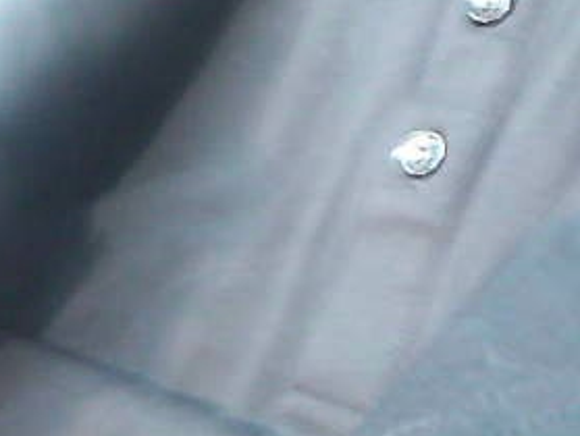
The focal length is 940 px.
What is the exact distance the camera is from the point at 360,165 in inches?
9.57

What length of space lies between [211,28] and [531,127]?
0.15 m

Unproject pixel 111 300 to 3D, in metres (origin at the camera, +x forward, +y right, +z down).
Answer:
(0.294, -0.053, 0.024)

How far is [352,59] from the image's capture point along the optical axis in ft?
0.88

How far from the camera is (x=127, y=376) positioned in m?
0.27

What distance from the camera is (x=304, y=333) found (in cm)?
23.1

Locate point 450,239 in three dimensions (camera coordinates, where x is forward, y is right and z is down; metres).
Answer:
(0.210, 0.036, 0.005)

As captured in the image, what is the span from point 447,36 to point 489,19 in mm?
13

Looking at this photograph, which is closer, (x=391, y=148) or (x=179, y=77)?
(x=391, y=148)

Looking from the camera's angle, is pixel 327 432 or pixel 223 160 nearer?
pixel 327 432

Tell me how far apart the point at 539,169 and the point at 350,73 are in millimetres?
79

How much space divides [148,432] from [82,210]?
9.6 cm

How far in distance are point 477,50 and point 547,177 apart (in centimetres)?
4.7

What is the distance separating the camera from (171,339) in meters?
0.27

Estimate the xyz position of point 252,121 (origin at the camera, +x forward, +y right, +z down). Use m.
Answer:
(0.286, -0.011, -0.029)

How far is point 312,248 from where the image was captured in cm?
24.2

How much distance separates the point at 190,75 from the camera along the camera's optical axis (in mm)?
320

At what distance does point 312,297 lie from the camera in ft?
0.77

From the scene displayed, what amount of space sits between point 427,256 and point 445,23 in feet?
0.23

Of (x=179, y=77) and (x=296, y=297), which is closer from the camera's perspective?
(x=296, y=297)

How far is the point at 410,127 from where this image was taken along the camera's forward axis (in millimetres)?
235
